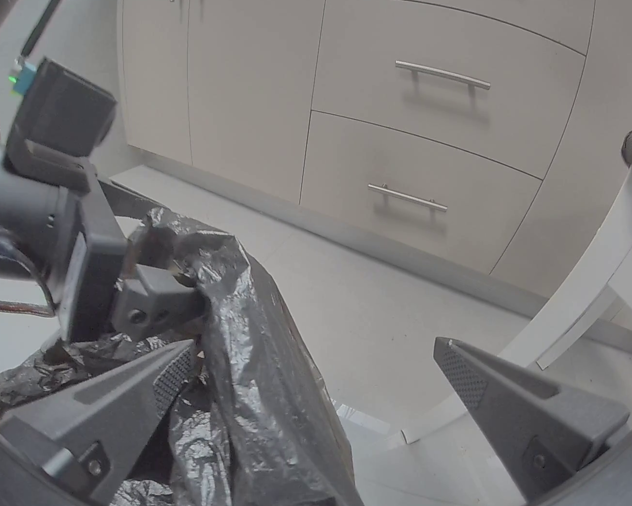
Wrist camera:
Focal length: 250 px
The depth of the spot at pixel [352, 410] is 36.2 centimeters.
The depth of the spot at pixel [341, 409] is 36.5 centimeters.
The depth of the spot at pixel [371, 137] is 42.6 centimeters.
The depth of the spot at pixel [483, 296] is 56.7 centimeters.
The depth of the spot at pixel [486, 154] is 35.4 centimeters.
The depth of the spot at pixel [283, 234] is 67.5 centimeters.
